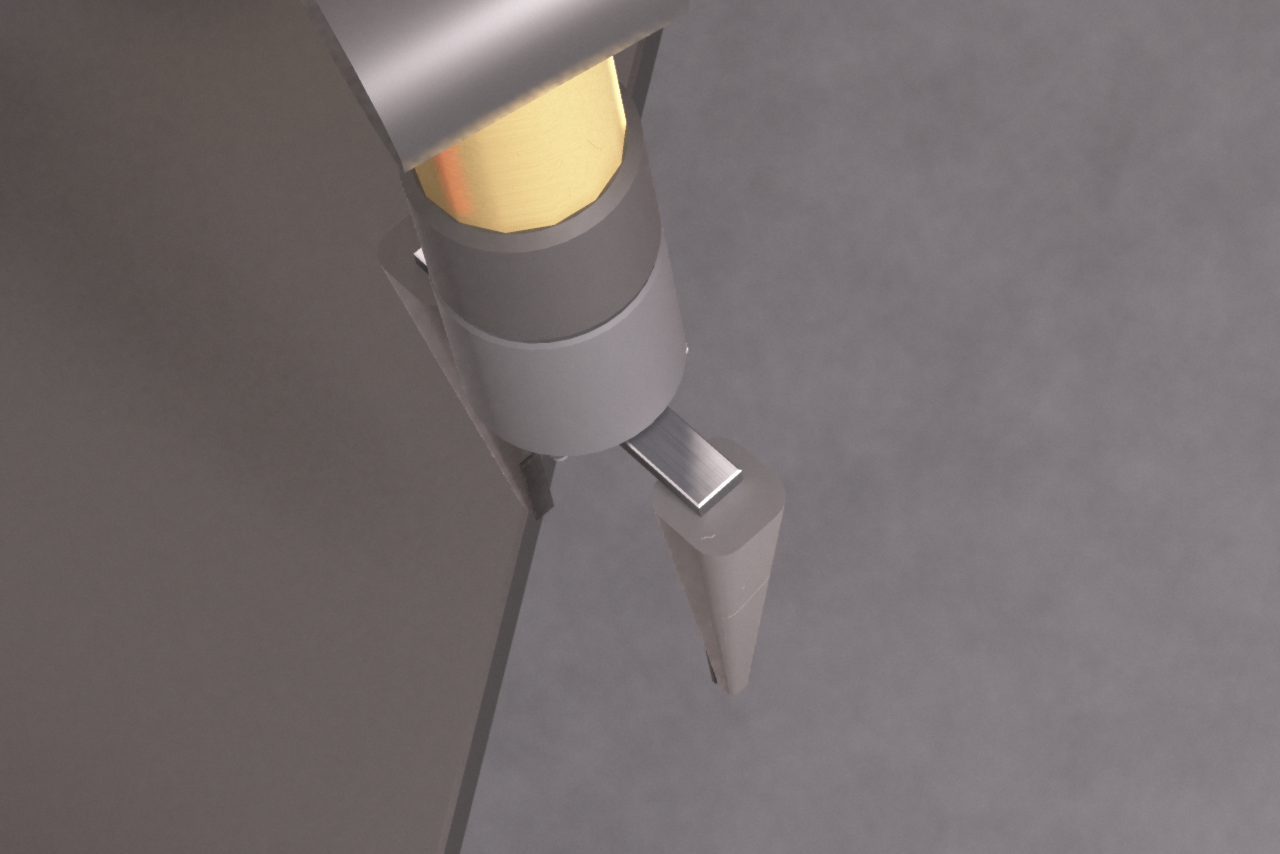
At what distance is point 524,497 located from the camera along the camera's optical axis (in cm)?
106.7

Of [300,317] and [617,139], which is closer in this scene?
[617,139]

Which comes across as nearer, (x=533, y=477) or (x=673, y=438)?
(x=673, y=438)

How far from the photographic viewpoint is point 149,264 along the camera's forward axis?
123.9cm

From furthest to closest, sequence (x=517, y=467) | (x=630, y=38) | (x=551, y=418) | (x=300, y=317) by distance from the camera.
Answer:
(x=300, y=317)
(x=517, y=467)
(x=551, y=418)
(x=630, y=38)

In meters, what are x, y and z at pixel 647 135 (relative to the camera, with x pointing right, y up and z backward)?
(0.004, 0.150, -1.925)

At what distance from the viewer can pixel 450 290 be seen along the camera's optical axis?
881 millimetres

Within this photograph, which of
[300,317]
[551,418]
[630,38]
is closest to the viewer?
[630,38]

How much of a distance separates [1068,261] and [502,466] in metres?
0.870

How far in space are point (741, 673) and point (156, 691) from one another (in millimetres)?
249

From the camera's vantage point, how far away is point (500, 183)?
2.733ft

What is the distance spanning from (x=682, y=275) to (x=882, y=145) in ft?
0.403

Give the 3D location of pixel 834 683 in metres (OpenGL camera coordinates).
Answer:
(0.095, -0.125, -1.828)

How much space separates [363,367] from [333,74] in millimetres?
105

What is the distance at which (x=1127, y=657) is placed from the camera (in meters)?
1.817

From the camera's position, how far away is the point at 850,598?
1.840m

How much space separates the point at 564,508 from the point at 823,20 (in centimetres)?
29.2

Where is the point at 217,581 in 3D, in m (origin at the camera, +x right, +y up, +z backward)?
(-0.136, -0.050, -1.203)

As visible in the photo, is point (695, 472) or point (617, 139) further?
point (695, 472)

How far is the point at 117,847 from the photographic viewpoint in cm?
118.0

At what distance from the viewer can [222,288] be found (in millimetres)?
1234

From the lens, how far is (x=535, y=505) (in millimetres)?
1069

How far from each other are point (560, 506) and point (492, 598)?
0.677 meters
